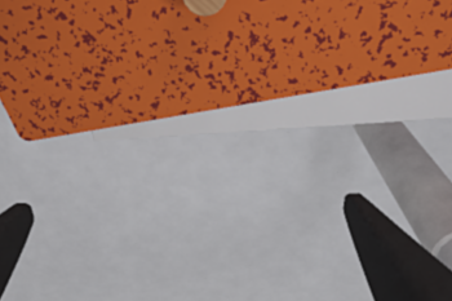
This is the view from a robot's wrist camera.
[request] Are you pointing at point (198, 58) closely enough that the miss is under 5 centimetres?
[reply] no
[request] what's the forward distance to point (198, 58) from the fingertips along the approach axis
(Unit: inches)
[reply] 13.7 inches
